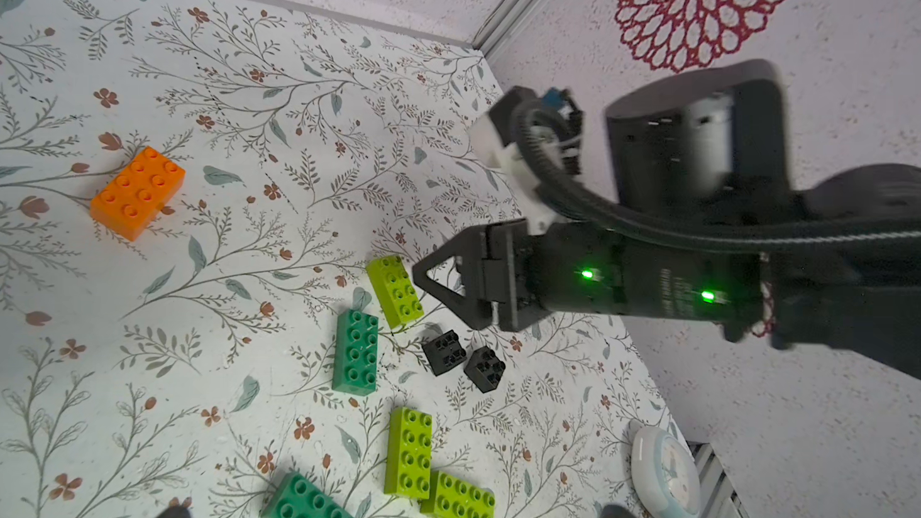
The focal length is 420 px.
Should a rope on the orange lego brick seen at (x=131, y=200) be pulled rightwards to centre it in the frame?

yes

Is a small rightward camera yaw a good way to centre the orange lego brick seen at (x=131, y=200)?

no

